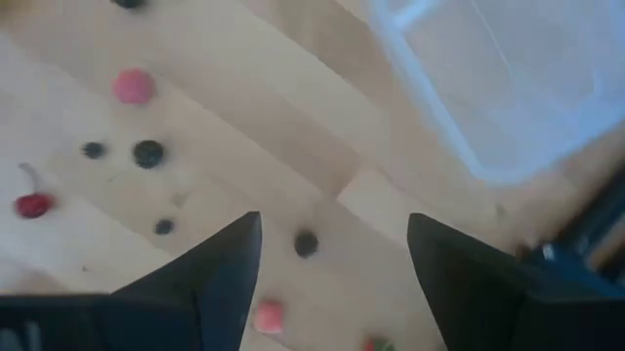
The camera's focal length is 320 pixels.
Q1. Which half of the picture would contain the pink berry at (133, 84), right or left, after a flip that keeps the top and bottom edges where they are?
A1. right

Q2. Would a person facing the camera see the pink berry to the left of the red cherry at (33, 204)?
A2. yes

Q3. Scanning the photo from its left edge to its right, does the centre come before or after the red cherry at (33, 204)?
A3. after

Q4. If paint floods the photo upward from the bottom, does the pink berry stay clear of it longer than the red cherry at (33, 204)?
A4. yes

